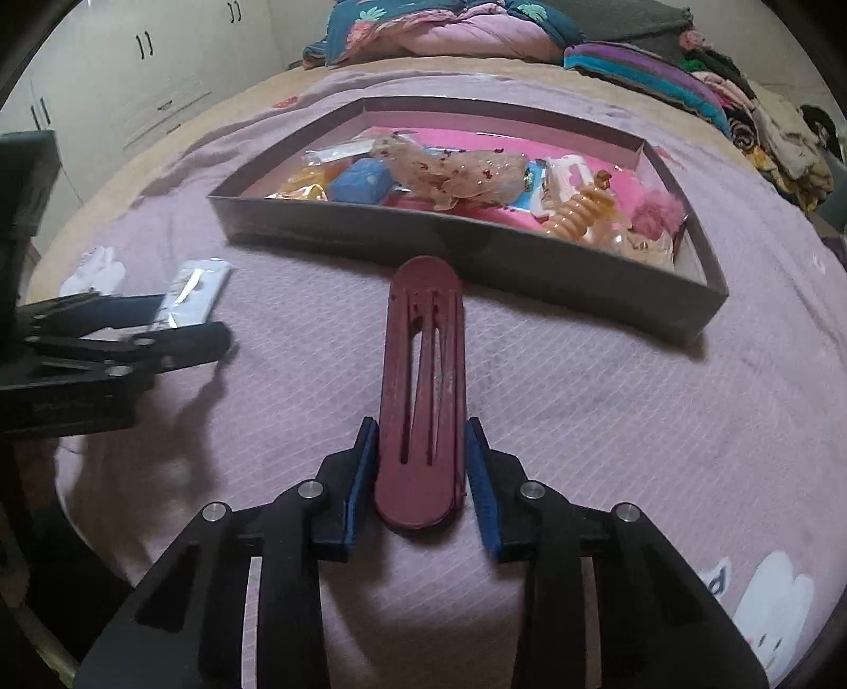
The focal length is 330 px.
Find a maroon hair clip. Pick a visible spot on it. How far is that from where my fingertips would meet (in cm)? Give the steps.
Where the fingertips would meet: at (423, 438), depth ~ 12.9 cm
Maroon hair clip: at (424, 392), depth ~ 11.6 cm
Forward = object depth - fingertip depth = 11.6 - 12.9 = -1.3 cm
Right of the fingertips ~ 0.0 cm
Down from the fingertips ~ -2.1 cm
Total distance = sqrt(forward**2 + right**2 + down**2) = sqrt((-1.3)**2 + 0.0**2 + (-2.1)**2) = 2.5 cm
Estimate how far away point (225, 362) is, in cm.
13.7
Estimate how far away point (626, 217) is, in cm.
13.4
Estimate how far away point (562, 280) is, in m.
0.128
